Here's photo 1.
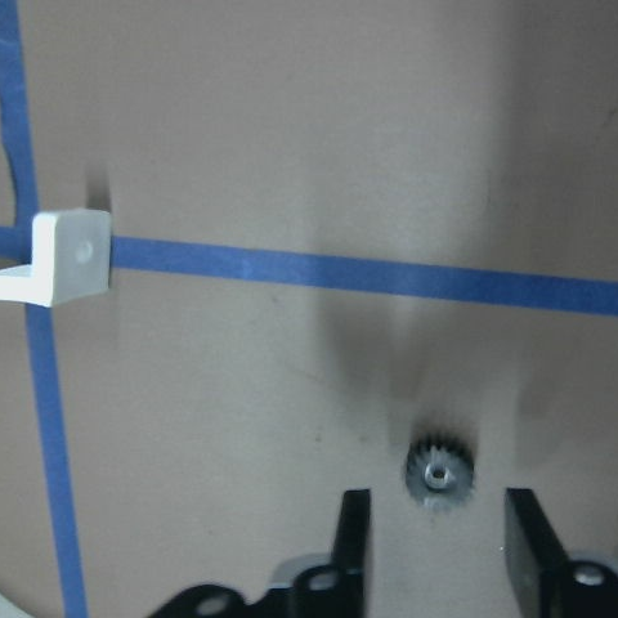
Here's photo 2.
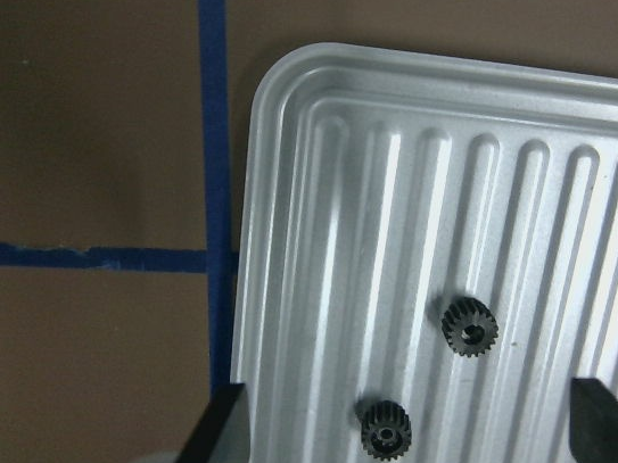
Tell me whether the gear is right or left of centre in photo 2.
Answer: right
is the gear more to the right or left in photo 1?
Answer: right
